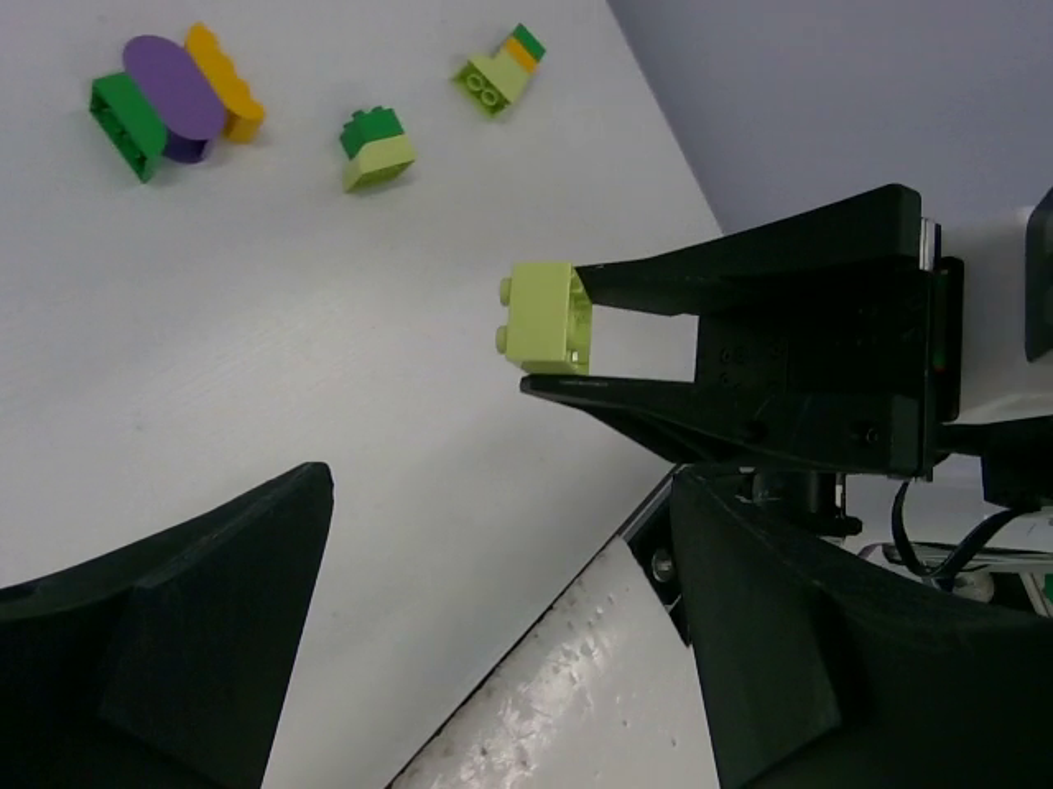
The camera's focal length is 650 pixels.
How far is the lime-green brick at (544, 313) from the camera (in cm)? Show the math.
Physical span ≈ 3.6 cm
Edges: (544, 262), (544, 373)
Span in the image = 373 - 262 = 111 px
Distance = focal length · physical span / span in the image = 650 · 3.6 / 111 = 21.1 cm
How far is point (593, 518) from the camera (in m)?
0.532
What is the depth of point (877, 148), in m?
0.619
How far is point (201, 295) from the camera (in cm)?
38.0
